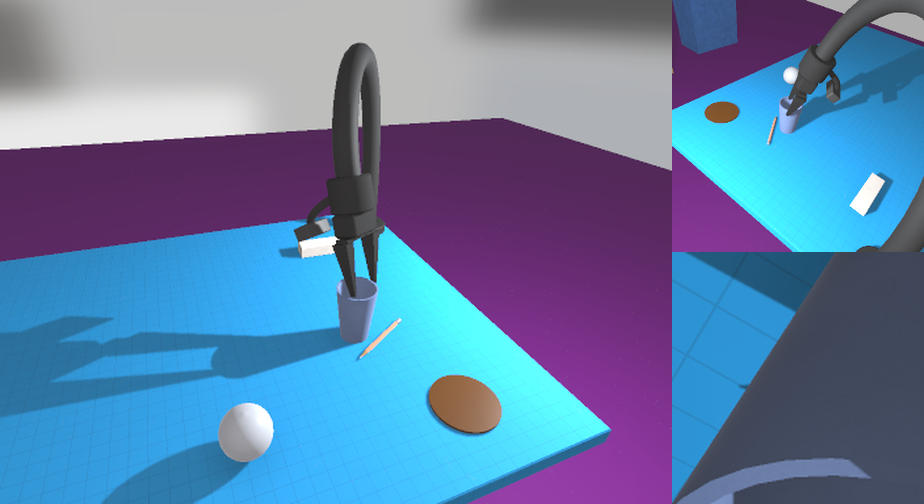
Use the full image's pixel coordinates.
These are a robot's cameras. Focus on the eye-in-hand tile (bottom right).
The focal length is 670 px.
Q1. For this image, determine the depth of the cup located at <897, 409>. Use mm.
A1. 91 mm.

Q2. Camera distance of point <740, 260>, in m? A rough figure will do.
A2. 0.18 m.

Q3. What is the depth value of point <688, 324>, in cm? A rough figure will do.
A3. 20 cm.

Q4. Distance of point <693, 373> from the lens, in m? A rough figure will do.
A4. 0.21 m.

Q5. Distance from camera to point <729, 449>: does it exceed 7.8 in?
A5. No.

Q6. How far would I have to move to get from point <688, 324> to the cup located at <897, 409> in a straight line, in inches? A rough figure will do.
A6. 5 in.

